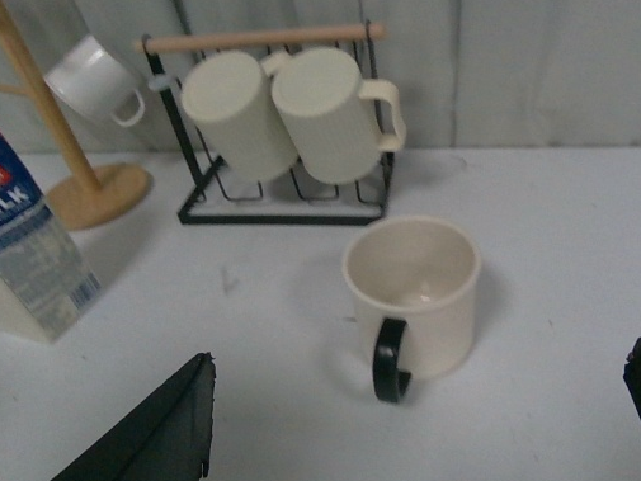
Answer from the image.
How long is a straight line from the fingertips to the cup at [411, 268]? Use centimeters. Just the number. 31.3
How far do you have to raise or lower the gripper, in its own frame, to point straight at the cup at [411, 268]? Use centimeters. down 15.5
